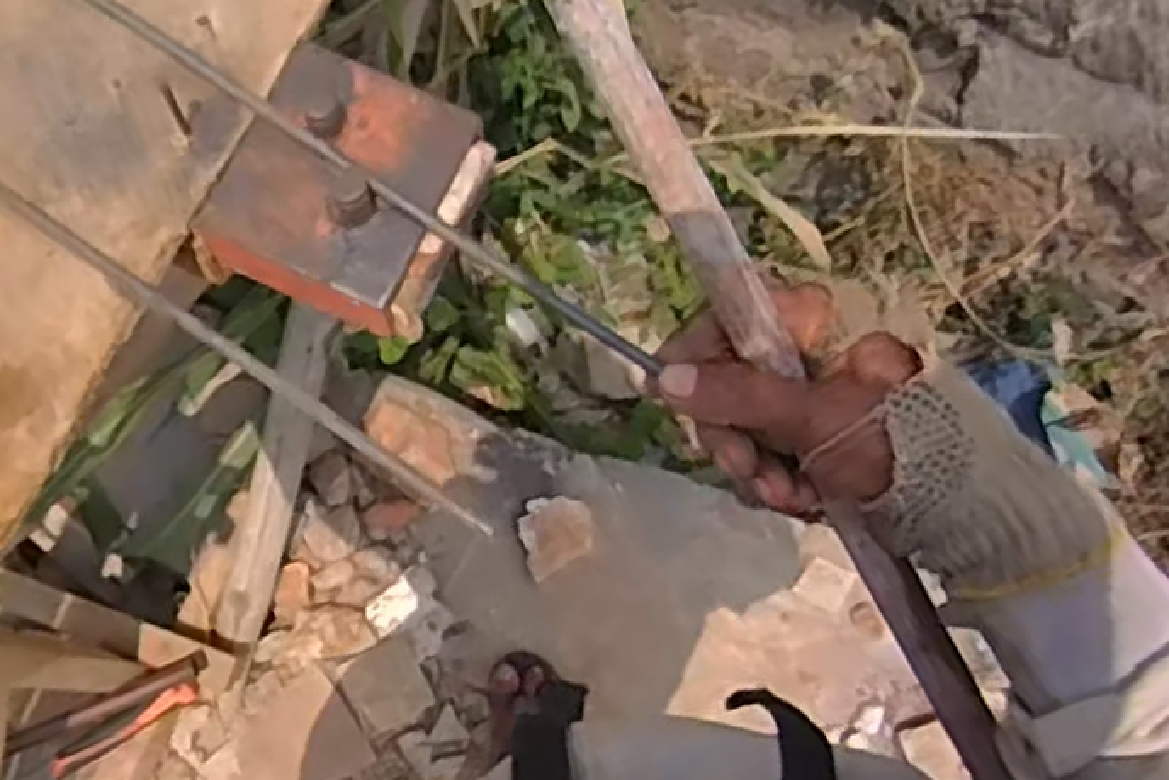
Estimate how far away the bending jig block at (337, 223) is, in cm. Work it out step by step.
Opposite edges: (227, 161), (447, 261)
Actual size: about 10.6 cm
Size in the image = sqrt((447 - 227)^2 + (261 - 161)^2) = 242 px
Focal length: about 1130 px
Distance = focal length * actual size / size in the image = 1130 * 10.6 / 242 = 49.5 cm
